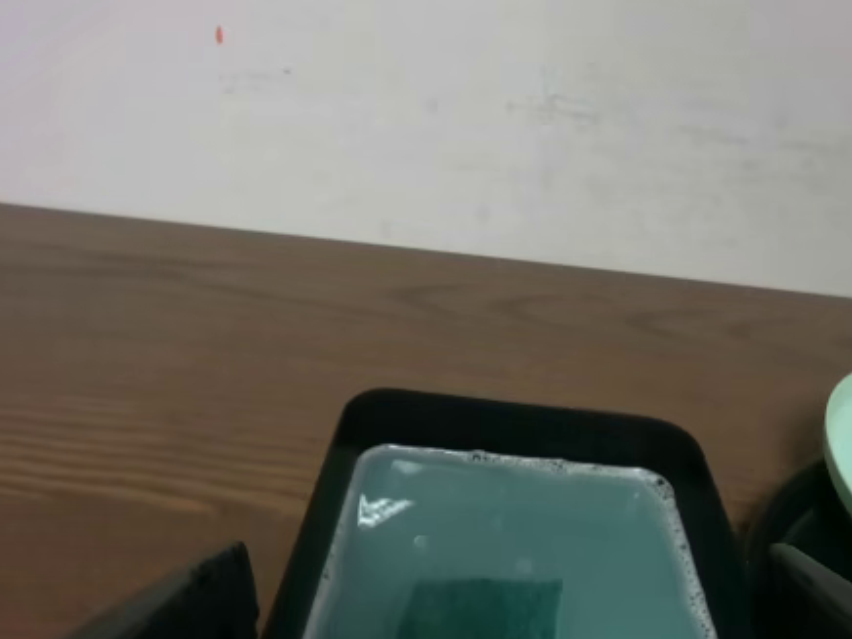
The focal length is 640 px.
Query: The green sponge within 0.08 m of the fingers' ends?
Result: No
